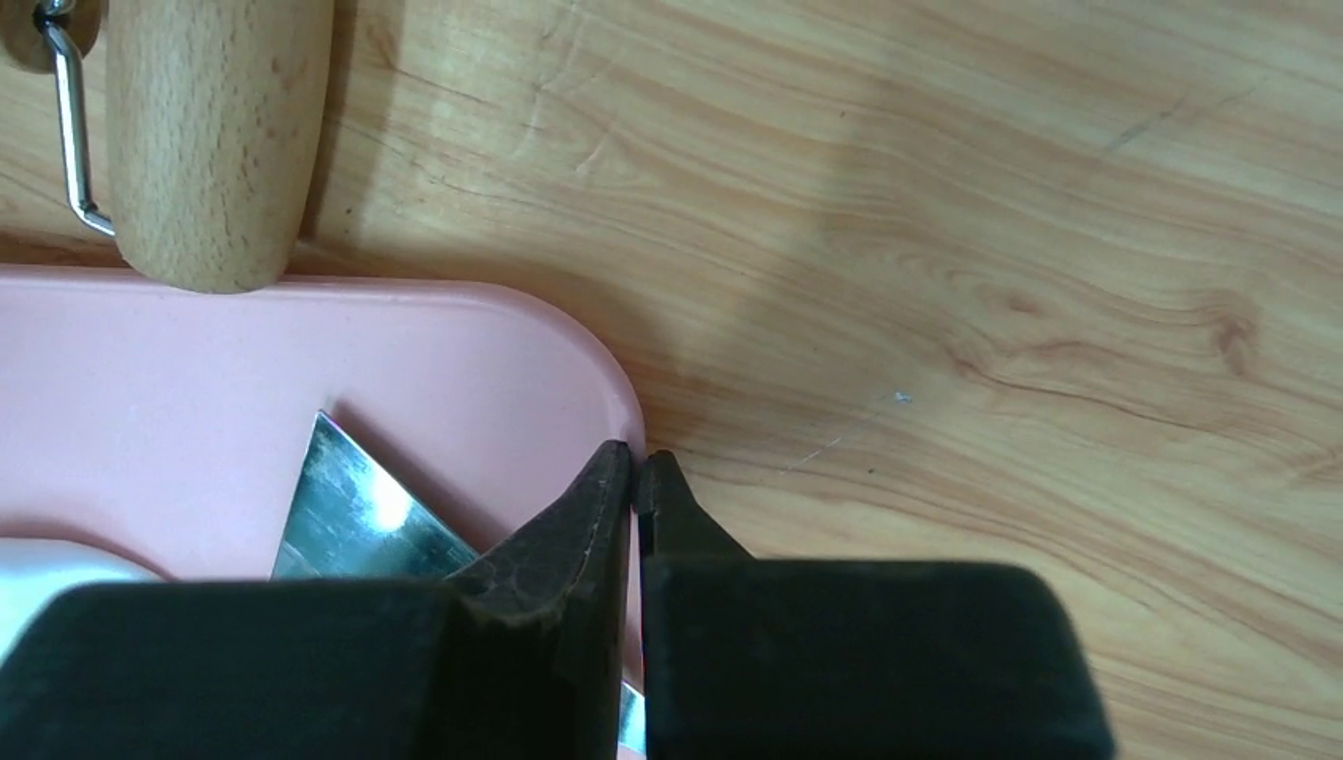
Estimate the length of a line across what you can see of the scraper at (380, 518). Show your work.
Actual size ≈ 4.7 cm
Edge pixels: (295, 494), (466, 543)
Apparent size = √((466 − 295)² + (543 − 494)²) = 178 px
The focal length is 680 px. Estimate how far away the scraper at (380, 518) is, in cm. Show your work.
Depth = focal length × actual size ÷ apparent size = 680 × 4.7 ÷ 178 = 18.0 cm
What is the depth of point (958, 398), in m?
0.137
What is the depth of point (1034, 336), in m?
0.128
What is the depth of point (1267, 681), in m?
0.162
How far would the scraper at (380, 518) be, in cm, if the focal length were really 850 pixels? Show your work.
Depth = focal length × actual size ÷ apparent size = 850 × 4.7 ÷ 178 = 22.4 cm
